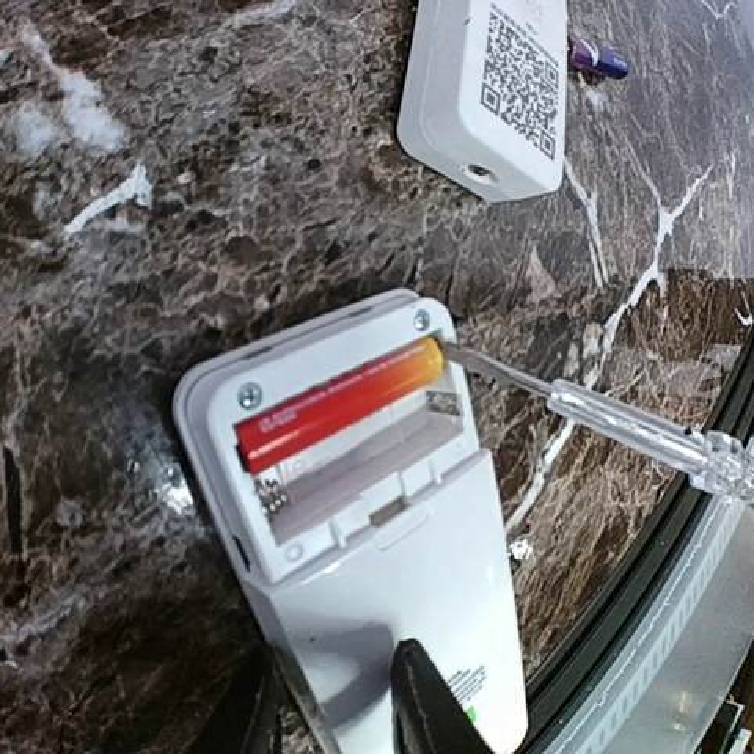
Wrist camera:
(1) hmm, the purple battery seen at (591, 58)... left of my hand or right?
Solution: Should be right.
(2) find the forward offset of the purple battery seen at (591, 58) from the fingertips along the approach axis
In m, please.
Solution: Looks like 0.104 meters.
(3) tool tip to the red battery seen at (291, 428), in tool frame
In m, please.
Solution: 0.008 meters left, 0.046 meters up and 0.010 meters forward to reach the red battery seen at (291, 428).
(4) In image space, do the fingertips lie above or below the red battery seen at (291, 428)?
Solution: In the image, the fingertips are below the red battery seen at (291, 428).
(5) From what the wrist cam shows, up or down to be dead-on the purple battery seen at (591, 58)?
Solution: Up, in the image.
